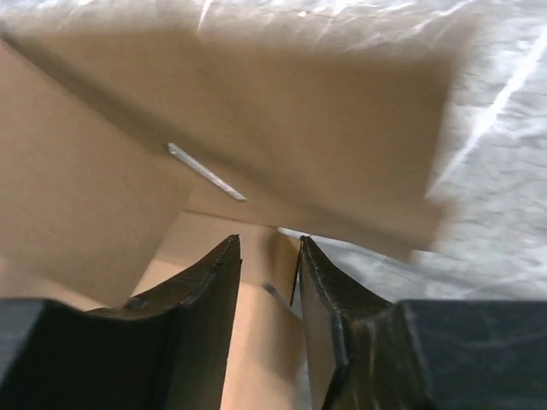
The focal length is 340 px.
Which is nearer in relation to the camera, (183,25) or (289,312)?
(289,312)

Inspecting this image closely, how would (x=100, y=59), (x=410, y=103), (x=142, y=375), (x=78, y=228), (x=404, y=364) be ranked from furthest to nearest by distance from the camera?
(x=100, y=59) > (x=78, y=228) > (x=410, y=103) > (x=142, y=375) > (x=404, y=364)

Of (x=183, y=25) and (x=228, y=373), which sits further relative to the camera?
(x=183, y=25)

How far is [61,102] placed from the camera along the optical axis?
0.237m

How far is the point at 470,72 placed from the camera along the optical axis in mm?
179

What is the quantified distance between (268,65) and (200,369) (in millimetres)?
178

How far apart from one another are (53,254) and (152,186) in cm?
7.5

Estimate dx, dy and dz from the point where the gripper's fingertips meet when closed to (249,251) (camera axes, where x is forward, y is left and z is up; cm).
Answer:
(3.7, 1.1, -0.8)

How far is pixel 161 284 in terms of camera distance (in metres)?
0.091

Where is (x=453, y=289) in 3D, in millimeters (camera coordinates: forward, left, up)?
(165, -86, -43)

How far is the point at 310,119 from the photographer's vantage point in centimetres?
19.3

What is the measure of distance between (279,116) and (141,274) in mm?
124

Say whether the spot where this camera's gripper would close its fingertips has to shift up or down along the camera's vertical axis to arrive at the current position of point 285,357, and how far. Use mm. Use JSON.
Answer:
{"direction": "down", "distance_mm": 63}

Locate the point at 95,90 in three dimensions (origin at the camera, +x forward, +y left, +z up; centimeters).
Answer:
(23.2, 12.9, 7.8)

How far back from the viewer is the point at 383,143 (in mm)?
182

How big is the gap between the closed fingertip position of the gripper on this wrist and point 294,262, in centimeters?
3.7

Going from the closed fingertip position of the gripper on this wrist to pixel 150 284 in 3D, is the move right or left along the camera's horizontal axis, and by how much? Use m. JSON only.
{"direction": "left", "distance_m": 0.069}

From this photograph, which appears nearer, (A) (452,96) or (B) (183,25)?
(A) (452,96)

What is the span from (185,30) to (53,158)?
12.5 centimetres

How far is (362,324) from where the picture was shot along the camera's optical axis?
43 millimetres

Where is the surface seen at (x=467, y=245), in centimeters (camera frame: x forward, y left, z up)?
(16.6, -9.4, -2.1)

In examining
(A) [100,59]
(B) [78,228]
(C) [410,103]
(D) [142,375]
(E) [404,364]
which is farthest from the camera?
(A) [100,59]

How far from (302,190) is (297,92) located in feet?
0.194

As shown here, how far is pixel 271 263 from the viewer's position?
183 mm

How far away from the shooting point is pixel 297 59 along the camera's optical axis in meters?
0.203

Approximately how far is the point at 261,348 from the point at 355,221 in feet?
0.275

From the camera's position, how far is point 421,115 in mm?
181
